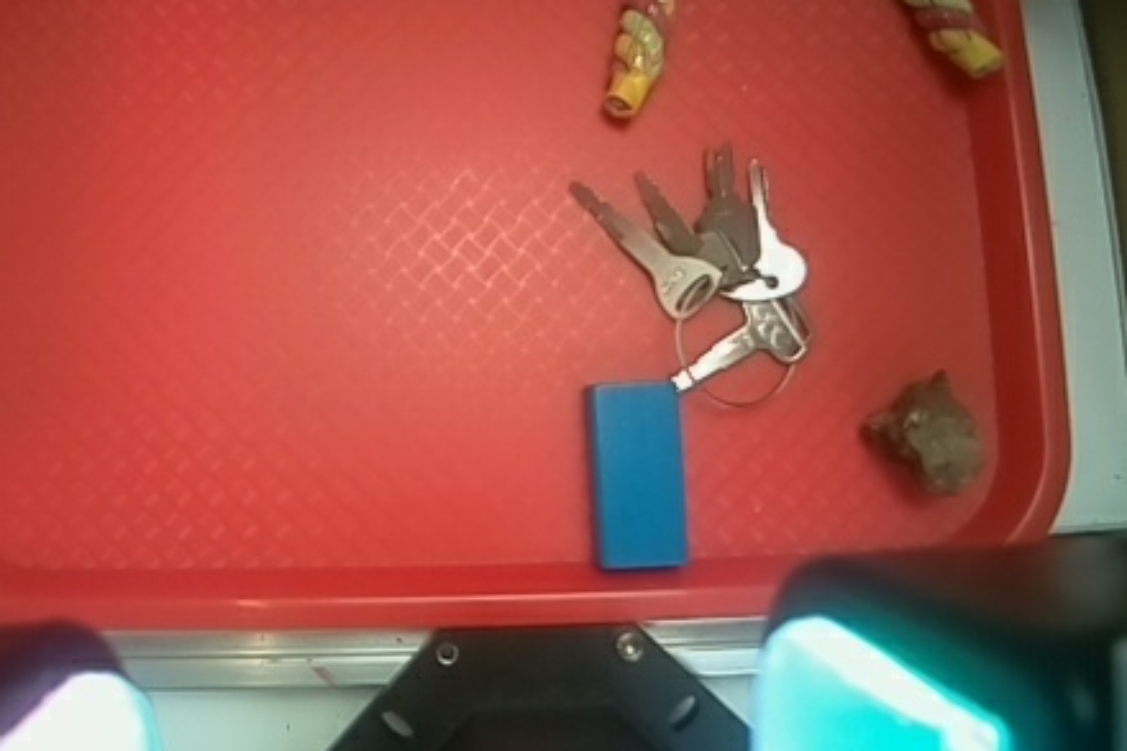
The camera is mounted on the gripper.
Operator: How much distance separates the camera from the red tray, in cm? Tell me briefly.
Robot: Seen from the camera, the red tray lies at a depth of 29.4 centimeters.
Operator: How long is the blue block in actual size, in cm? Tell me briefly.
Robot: End to end, the blue block spans about 6.2 centimeters.
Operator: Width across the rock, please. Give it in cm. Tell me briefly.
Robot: The estimated width of the rock is 3.5 centimeters.
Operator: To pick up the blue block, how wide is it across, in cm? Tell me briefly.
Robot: A grasp on the blue block requires a jaw opening of about 3.0 centimeters.
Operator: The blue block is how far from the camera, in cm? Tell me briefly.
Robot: The range from the camera to the blue block is 27.6 centimeters.
